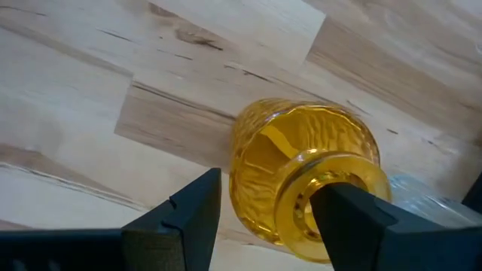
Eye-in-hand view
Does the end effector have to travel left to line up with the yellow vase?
No.
